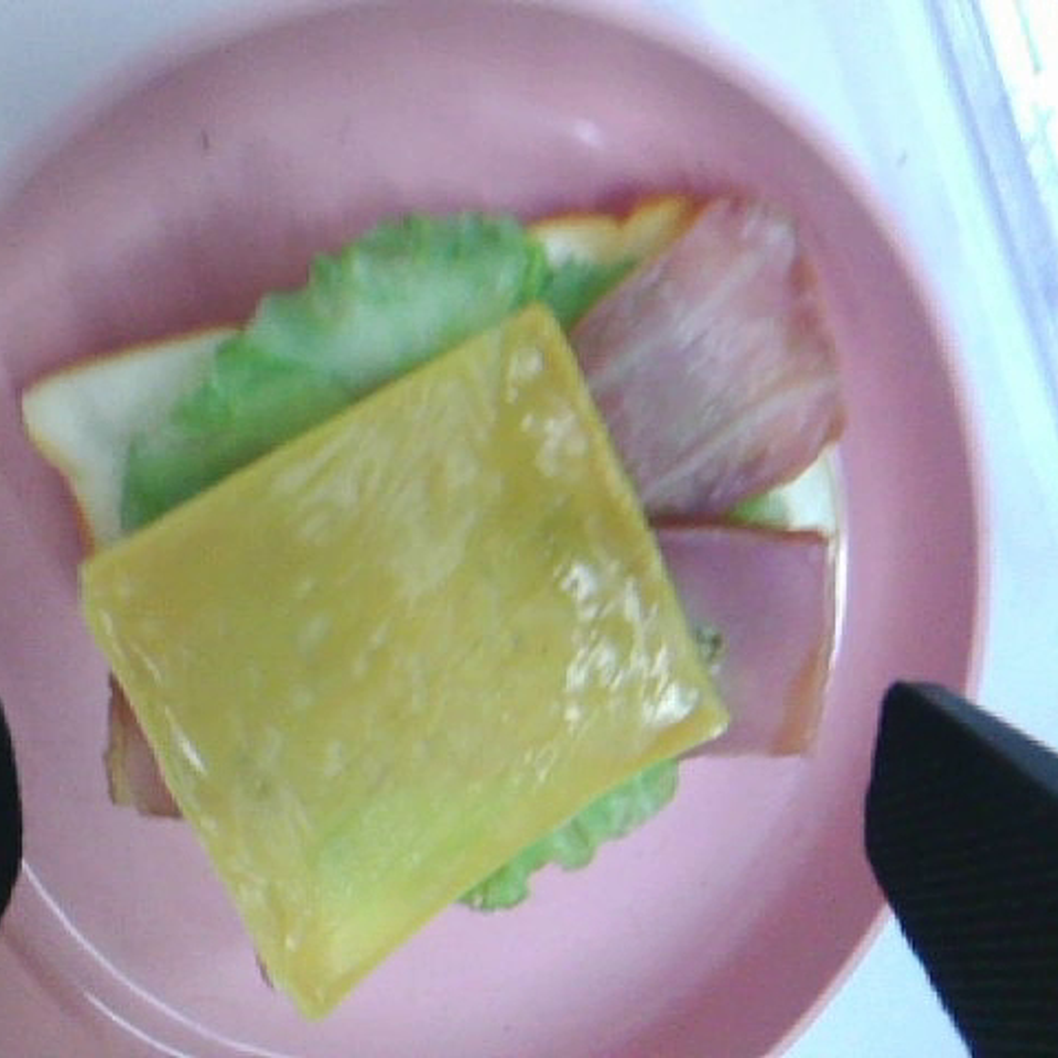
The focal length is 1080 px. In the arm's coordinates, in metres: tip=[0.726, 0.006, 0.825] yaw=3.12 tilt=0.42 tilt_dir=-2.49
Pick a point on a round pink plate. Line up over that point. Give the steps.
Round pink plate: pixel (254, 144)
Where the gripper would land: (336, 657)
Error right in the image ≈ -0.006 m
Error up in the image ≈ 0.081 m
Image right, in the arm's axes = (cos(yaw), sin(yaw)) = (cos(3.12), sin(3.12)) = (-1.000, 0.022)
Image up, in the arm's axes = (-sin(yaw), cos(yaw)) = (-0.022, -1.000)
Move = error right × image right + error up × image up = -0.006 × (-1.000, 0.022) + 0.081 × (-0.022, -1.000) = (0.004, -0.081) m
New position = tip + move = (0.726, 0.006) + (0.004, -0.081) = (0.730, -0.075) m
Distance to move = √(0.004² + (-0.081)²) = 0.081 m
Lined up before moving (within 0.02 m)? 0.081 ≥ 0.02, so no
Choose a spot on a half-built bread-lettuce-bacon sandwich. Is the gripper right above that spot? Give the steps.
Half-built bread-lettuce-bacon sandwich: pixel (450, 560)
Where the gripper would land: (336, 657)
Error right in the image ≈ 0.019 m
Error up in the image ≈ 0.014 m
Image right, in the arm's axes = (cos(yaw), sin(yaw)) = (cos(3.12), sin(3.12)) = (-1.000, 0.022)
Image up, in the arm's axes = (-sin(yaw), cos(yaw)) = (-0.022, -1.000)
Move = error right × image right + error up × image up = 0.019 × (-1.000, 0.022) + 0.014 × (-0.022, -1.000) = (-0.019, -0.014) m
New position = tip + move = (0.726, 0.006) + (-0.019, -0.014) = (0.707, -0.008) m
Distance to move = √((-0.019)² + (-0.014)²) = 0.024 m
Lined up (within 0.02 m)? 0.024 ≥ 0.02, so no
